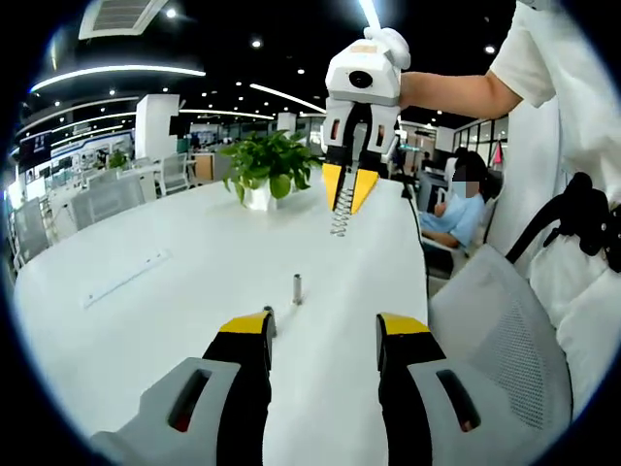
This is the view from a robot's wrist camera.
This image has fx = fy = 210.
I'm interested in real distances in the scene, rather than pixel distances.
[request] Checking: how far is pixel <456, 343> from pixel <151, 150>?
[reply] around 595.3 cm
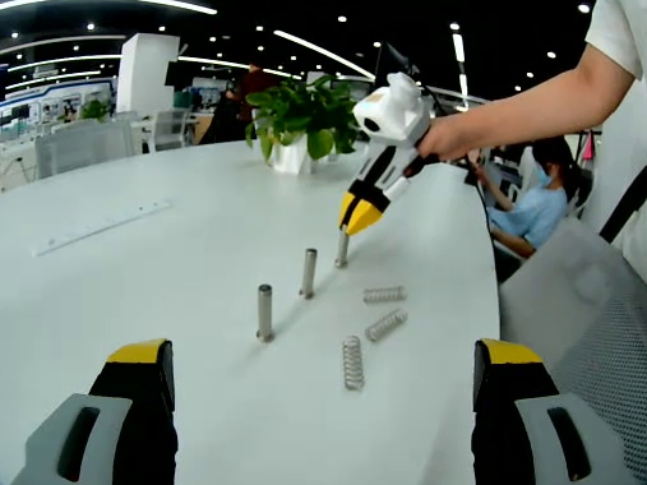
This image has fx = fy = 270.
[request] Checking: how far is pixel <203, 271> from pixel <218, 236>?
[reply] around 9.3 cm
